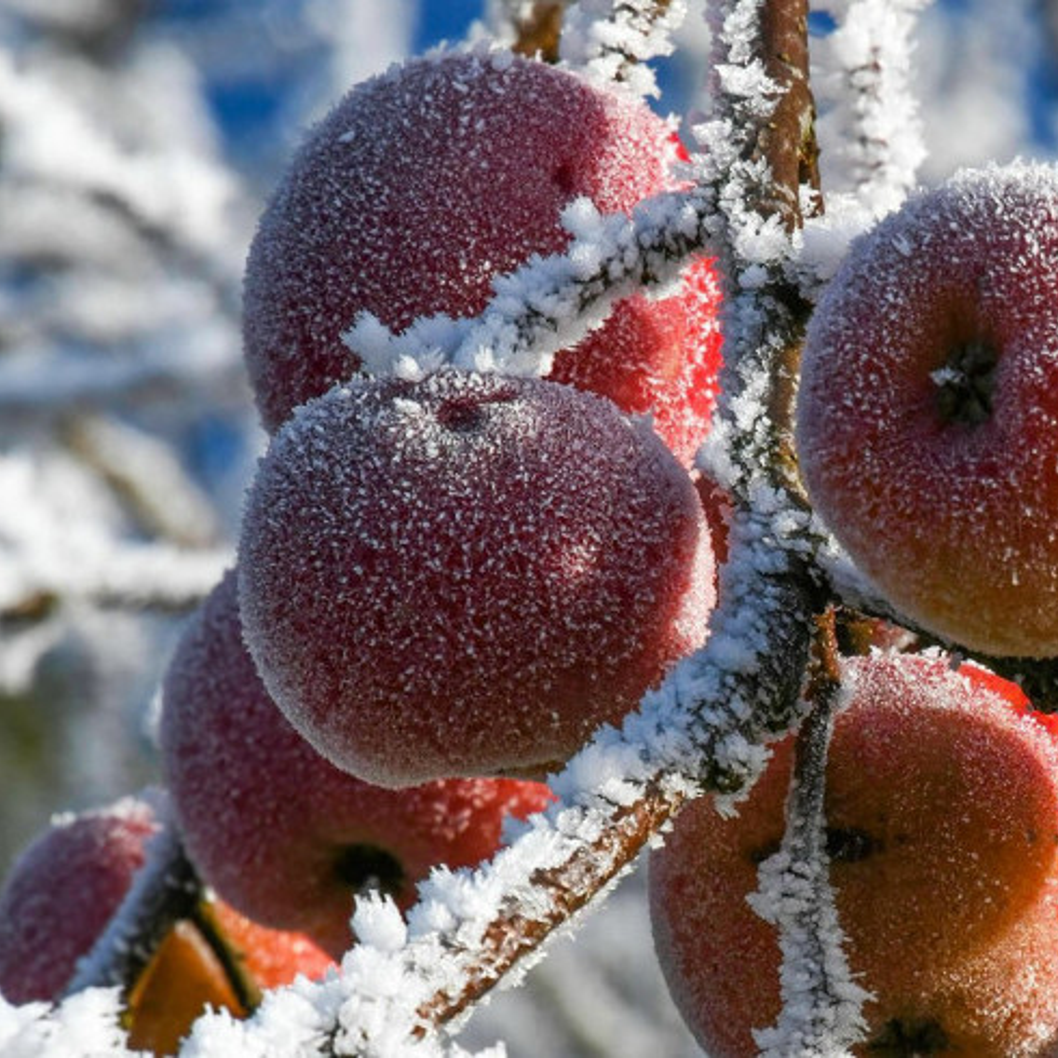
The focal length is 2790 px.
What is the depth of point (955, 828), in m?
0.425
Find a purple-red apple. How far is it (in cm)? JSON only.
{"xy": [469, 575], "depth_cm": 38.8}
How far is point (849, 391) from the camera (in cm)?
37.0
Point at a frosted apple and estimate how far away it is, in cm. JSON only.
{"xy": [1039, 409], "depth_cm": 36.2}
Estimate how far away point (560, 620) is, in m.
0.390
